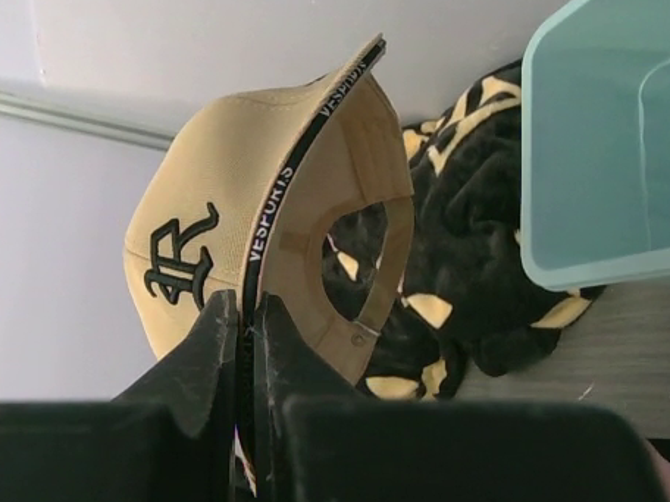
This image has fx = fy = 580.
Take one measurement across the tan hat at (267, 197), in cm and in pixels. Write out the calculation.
Physical size ≈ 8.2 cm
Edges: (152, 182), (413, 216)
Size in pixels = √((413 - 152)² + (216 - 182)²) = 263 px
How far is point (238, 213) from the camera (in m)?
0.150
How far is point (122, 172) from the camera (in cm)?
94.5
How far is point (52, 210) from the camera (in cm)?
90.4
